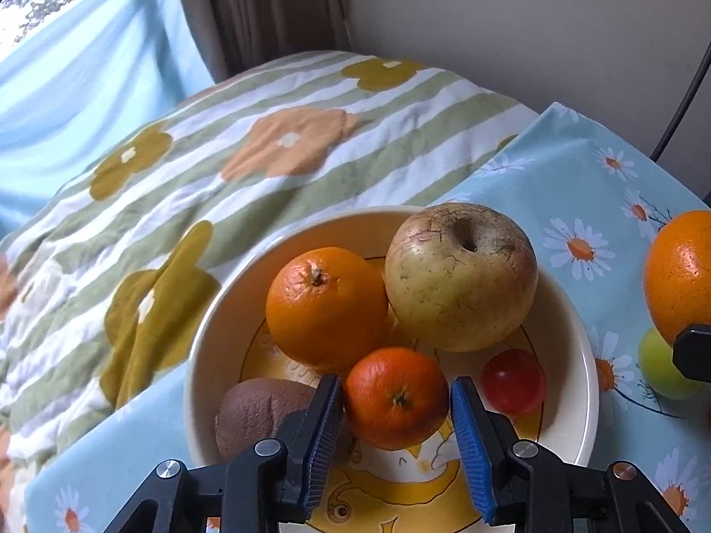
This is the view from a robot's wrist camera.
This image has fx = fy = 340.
If the camera faces along -z, as in OpenGL, which would have the smaller z coordinate, the cherry tomato located at (512, 379) or the tangerine located at (395, 392)?
a: the tangerine
b: the cherry tomato
Answer: b
Compared with the apple located at (460, 263), is the tangerine located at (395, 392) the object that calls for a wider grip from the robot hand?
a: no
b: yes
Answer: a
A rangefinder aimed at the tangerine located at (395, 392) accidentally measured the cherry tomato located at (512, 379) instead. Is the resulting reading for the tangerine located at (395, 392) too high or too low?
a: too low
b: too high
Answer: b
Would a sticker reading 'bigger of the pair' be misplaced if it went on the apple located at (460, 263) rather than the tangerine located at (395, 392)?
a: no
b: yes
Answer: a
After turning the image 90 degrees clockwise, is the apple located at (460, 263) above or below the orange located at (327, 301)?
a: below
b: above
Answer: a
